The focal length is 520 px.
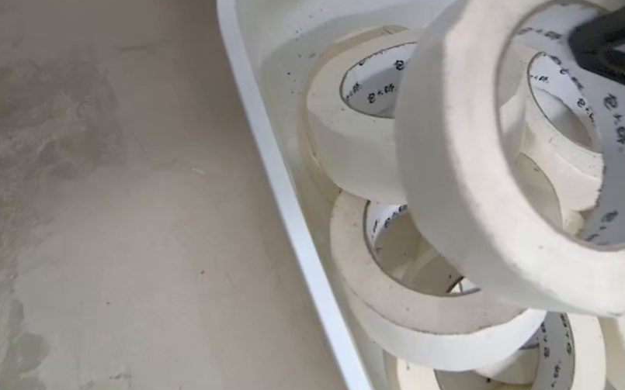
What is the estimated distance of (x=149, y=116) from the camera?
13.88 inches

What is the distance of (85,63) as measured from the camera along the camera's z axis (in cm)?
35.7

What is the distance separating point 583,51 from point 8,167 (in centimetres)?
32.4

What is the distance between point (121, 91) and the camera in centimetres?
35.5

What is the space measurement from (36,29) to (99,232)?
13.2 cm

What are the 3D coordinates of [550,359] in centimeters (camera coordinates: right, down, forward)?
(13.3, 8.5, 28.1)

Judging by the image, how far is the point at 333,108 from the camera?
26.1 centimetres

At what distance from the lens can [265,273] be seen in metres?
0.34

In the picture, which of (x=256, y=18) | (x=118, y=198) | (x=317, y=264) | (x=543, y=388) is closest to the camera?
(x=317, y=264)

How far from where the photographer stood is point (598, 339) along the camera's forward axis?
0.26 meters

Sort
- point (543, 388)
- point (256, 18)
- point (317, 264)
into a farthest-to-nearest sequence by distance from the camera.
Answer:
point (256, 18), point (543, 388), point (317, 264)

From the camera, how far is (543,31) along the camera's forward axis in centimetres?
17.6

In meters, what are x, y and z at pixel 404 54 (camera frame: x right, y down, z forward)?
(0.055, -0.079, 0.299)

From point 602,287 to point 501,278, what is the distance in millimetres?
31

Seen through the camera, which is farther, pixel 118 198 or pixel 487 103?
pixel 118 198

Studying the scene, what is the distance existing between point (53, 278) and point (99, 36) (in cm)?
14.5

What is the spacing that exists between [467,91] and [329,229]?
5.91 inches

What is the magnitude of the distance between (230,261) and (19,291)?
0.371ft

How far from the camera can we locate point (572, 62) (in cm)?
19.3

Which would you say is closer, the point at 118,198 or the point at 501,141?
the point at 501,141

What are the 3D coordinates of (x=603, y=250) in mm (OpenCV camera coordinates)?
(91, 16, 153)

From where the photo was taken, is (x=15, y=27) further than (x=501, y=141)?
Yes

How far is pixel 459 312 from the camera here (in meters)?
0.22
